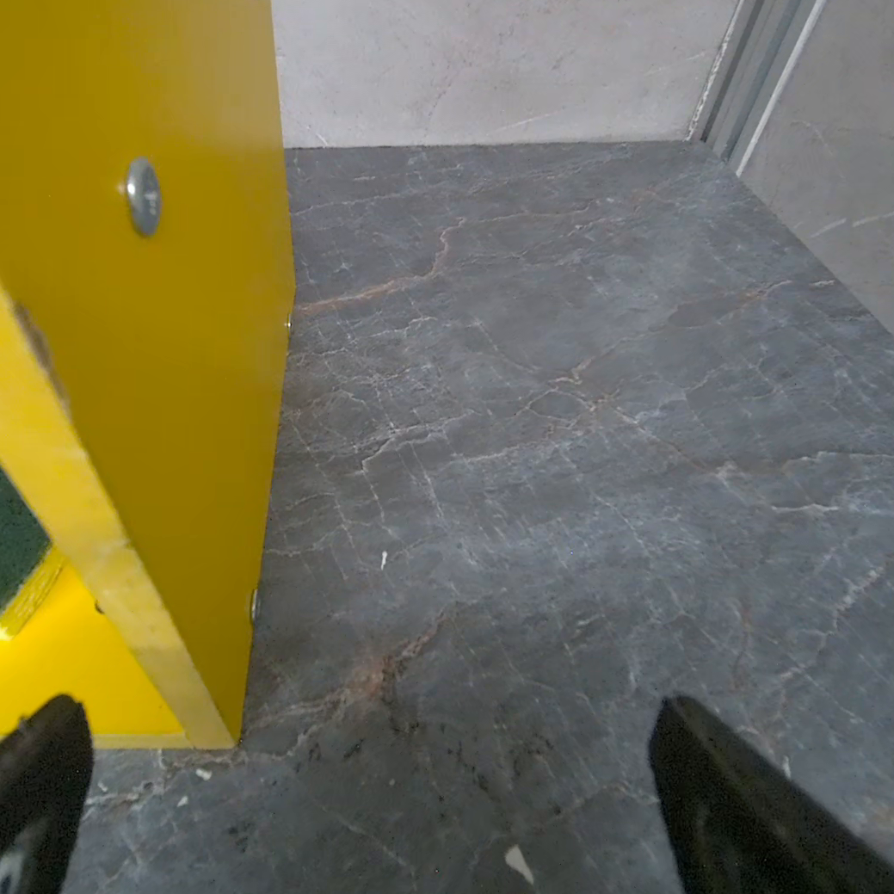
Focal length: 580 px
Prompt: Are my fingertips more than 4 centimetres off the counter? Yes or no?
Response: Yes

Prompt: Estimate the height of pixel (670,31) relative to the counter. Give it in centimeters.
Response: 5.7

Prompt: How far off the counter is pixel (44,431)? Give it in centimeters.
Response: 13.1

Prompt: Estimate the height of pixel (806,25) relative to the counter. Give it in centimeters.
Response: 7.0

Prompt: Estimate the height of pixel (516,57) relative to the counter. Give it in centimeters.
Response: 4.2

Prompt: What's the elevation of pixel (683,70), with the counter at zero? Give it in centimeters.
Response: 3.3

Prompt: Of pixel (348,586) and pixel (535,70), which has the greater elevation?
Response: pixel (535,70)

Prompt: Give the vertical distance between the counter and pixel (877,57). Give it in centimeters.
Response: 6.9

